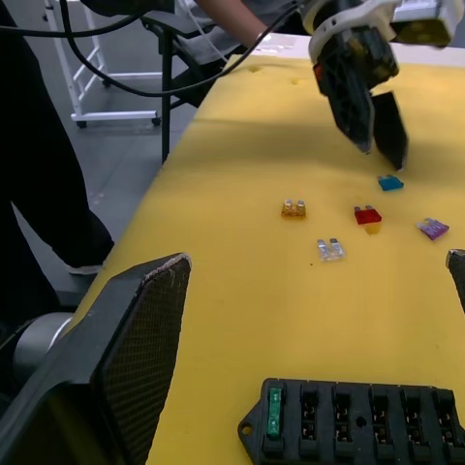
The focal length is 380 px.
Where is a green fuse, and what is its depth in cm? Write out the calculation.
Location: (275, 411)
Opposite edges: (273, 439), (275, 388)
Size in the image = √((275 - 273)² + (439 - 388)²) = 51 px
Real size ≈ 2.3 cm
Depth = focal length · real size / size in the image = 380 · 2.3 / 51 = 17.1 cm
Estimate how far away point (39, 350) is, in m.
0.328
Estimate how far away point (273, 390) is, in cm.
18.5
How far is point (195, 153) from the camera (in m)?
0.352
